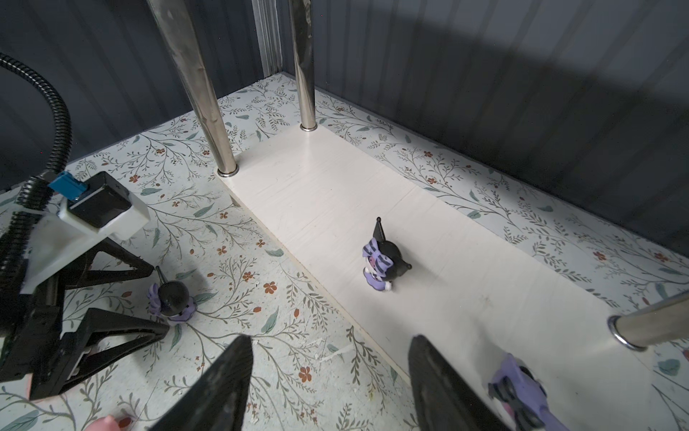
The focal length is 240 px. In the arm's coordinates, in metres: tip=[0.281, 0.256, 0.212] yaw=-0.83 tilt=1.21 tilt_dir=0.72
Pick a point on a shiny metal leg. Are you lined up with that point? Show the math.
Shiny metal leg: at (170, 14)
Spot straight below the gripper: (321, 408)
Gap right in the image ≈ -0.144 m
Gap up in the image ≈ 0.247 m
Image right, in the arm's axes = (cos(yaw), sin(yaw)) = (cos(-0.83), sin(-0.83)) = (0.675, -0.738)
Image up, in the arm's axes = (-sin(yaw), cos(yaw)) = (0.738, 0.675)
Move = gap right × image right + gap up × image up = -0.144 × (0.675, -0.738) + 0.247 × (0.738, 0.675) = (0.085, 0.273) m
Target = tip + move = (0.281, 0.256) + (0.085, 0.273) = (0.366, 0.529) m
Distance to move = √(0.085² + 0.273²) = 0.286 m
Lined up (within 0.02 m)? 0.286 ≥ 0.02, so no
